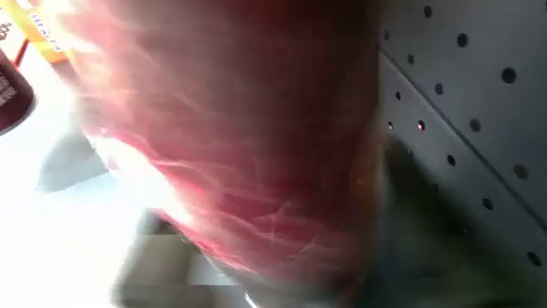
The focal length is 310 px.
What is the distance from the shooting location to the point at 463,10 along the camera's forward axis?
0.415 ft

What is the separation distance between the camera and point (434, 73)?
15.3 centimetres

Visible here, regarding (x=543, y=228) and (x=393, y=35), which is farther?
(x=393, y=35)

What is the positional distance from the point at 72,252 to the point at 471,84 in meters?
0.247

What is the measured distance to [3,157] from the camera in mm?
251

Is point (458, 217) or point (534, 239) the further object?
point (458, 217)

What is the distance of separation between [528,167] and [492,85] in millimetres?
34

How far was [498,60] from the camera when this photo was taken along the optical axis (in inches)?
4.57

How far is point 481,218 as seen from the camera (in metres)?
0.144

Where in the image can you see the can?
(232, 143)

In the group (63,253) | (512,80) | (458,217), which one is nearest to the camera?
(512,80)

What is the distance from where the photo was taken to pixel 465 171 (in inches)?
5.81

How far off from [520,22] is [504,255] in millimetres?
97

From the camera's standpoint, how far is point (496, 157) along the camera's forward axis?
0.418 ft

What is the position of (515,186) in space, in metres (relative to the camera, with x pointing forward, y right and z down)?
(0.121, 0.097, 0.013)

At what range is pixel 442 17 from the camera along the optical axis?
0.140 m

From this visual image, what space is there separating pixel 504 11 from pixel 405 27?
62mm

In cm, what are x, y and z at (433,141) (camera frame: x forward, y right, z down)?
(16.7, 8.8, -0.7)
